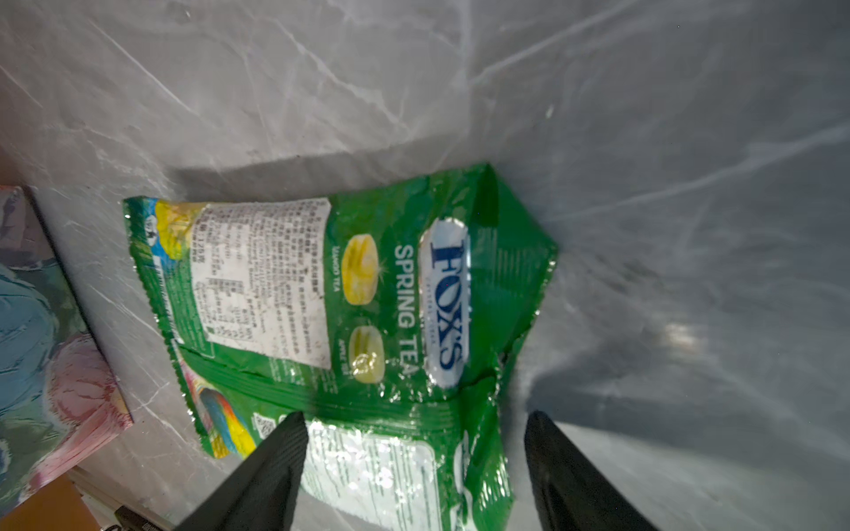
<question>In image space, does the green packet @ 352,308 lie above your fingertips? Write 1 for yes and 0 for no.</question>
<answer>1</answer>
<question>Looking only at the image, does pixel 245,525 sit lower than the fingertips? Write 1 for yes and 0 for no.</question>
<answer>1</answer>
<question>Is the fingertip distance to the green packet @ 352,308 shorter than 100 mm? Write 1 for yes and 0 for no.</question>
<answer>1</answer>
